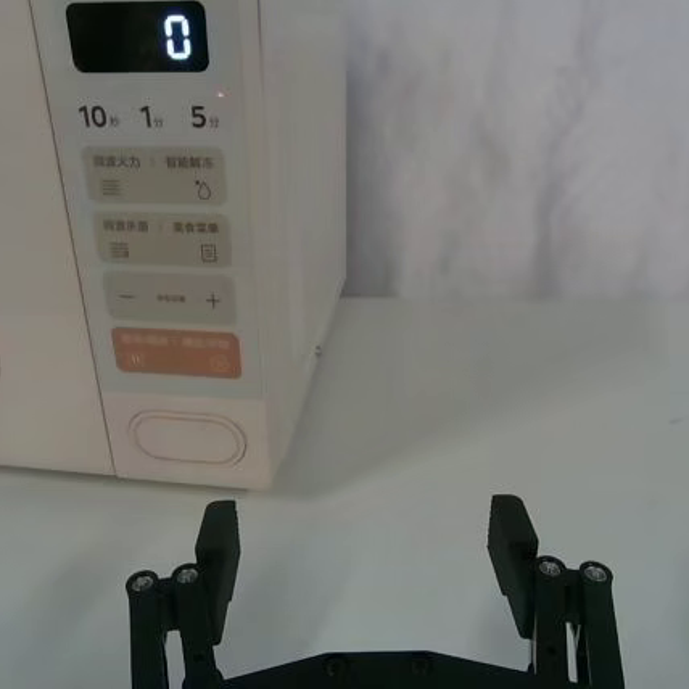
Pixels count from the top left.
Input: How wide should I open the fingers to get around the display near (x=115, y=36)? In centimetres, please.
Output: 2.3 cm
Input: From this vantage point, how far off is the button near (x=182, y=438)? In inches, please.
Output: 11.8 in
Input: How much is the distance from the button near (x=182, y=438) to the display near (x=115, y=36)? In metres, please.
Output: 0.176 m
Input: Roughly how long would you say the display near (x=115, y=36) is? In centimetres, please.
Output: 5.2 cm
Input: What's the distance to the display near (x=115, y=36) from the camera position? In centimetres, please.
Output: 22.9 cm
